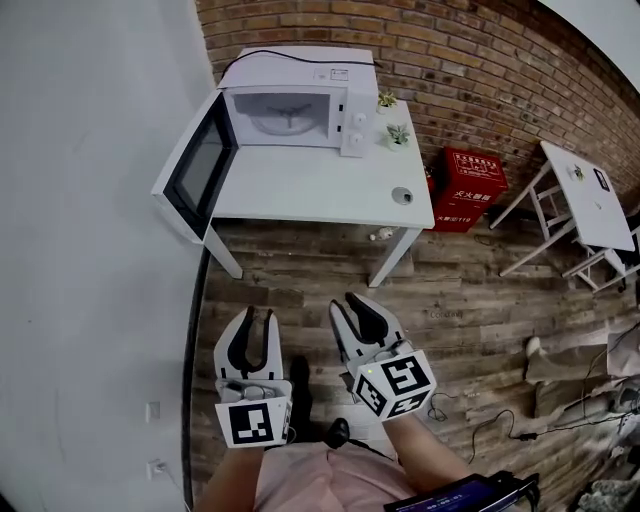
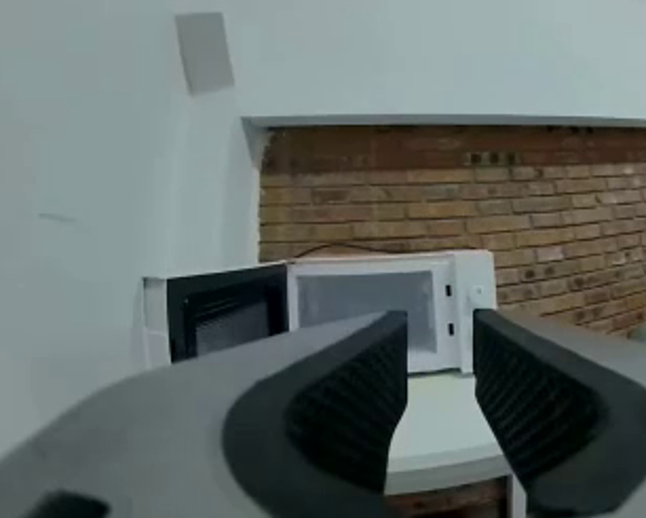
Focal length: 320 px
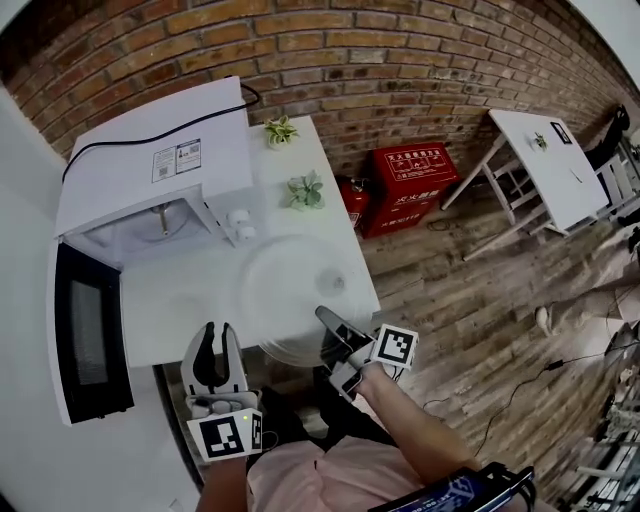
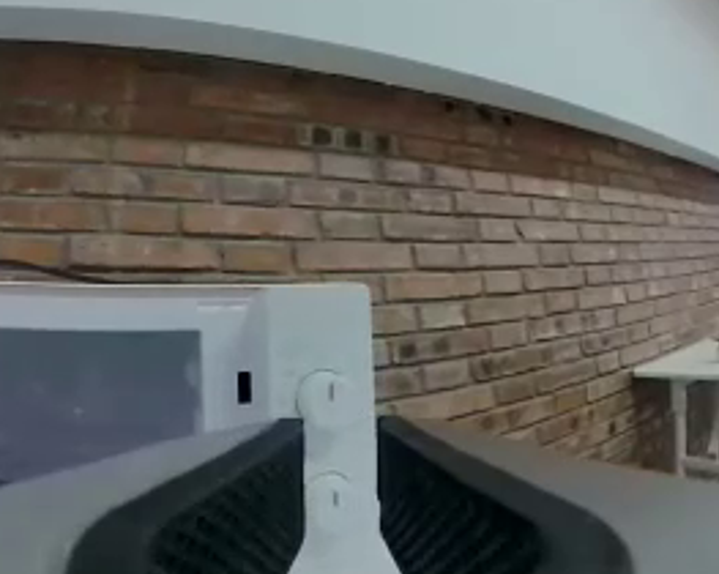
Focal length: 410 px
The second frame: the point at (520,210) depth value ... 94.9cm
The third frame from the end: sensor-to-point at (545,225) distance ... 93.4cm
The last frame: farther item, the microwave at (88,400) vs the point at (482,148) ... The point at (482,148)
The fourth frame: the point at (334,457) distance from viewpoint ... 29.7cm
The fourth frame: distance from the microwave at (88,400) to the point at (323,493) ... 18.2cm
